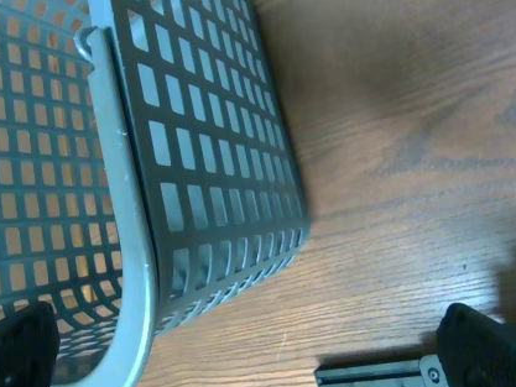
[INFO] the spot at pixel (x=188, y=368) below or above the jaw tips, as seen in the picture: Below
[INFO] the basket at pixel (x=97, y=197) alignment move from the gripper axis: Left: 15.6 centimeters; down: 12.8 centimeters
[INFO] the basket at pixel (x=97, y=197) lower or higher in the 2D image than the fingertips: Higher
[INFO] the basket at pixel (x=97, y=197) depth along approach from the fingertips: 30.5 centimeters
